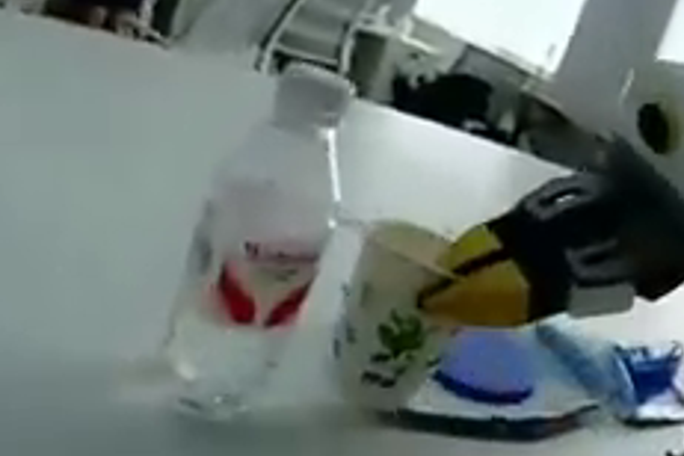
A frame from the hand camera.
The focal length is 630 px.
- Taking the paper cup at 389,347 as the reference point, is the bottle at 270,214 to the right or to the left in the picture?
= left
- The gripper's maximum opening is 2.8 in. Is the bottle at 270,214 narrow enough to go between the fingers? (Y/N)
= Y.
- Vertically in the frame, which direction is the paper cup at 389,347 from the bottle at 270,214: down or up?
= down
